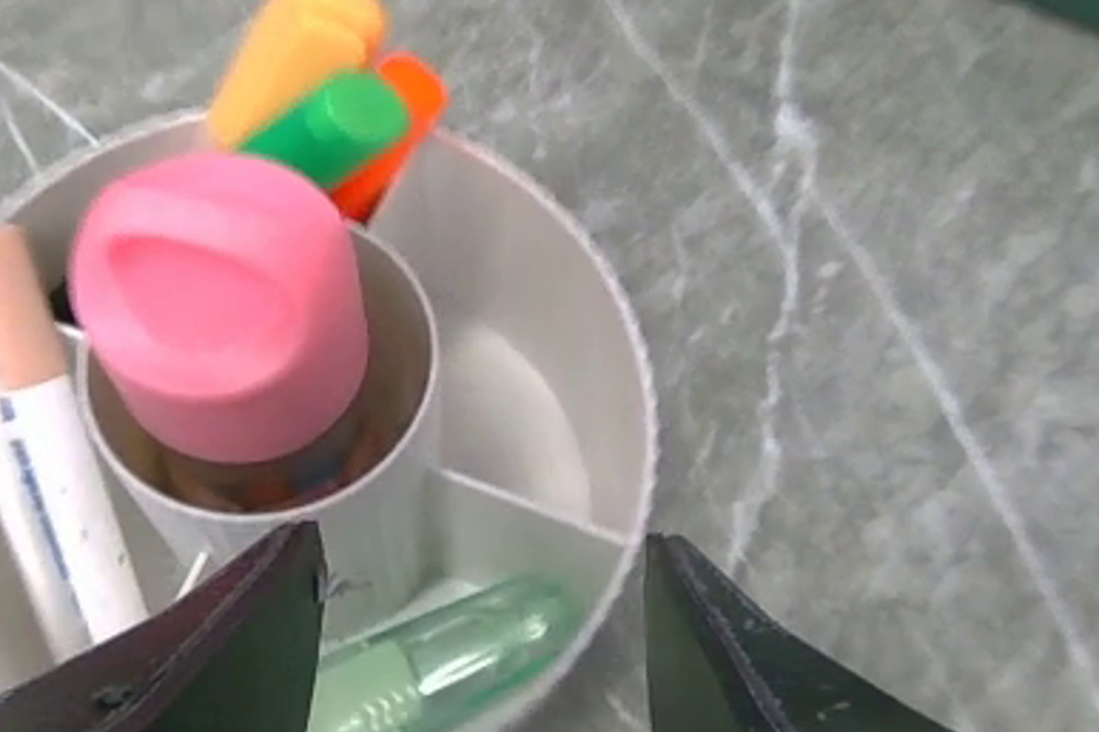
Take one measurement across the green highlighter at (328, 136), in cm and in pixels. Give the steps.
Actual size ≈ 1.5 cm
Opposite edges: (303, 101), (353, 170)
Size in the image = √((353 − 303)² + (170 − 101)²) = 85 px
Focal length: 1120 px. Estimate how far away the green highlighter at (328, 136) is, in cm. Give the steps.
Distance from the camera = focal length × actual size / size in the image = 1120 × 1.5 / 85 = 19.8 cm
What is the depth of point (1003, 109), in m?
0.39
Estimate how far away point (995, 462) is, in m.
0.33
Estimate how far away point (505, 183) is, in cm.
24.5
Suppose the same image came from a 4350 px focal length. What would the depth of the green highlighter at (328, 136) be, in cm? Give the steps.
Distance from the camera = focal length × actual size / size in the image = 4350 × 1.5 / 85 = 76.8 cm
